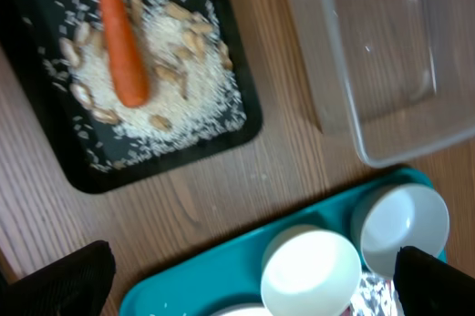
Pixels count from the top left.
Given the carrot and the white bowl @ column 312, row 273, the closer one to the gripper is the carrot.
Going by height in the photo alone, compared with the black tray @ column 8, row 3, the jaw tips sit lower.
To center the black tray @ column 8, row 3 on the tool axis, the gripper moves 21.0 cm left and 7.7 cm up.
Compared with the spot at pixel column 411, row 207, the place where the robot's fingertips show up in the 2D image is lower.
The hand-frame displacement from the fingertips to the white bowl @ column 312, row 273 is 7.3 cm right, 23.1 cm down and 19.9 cm forward.
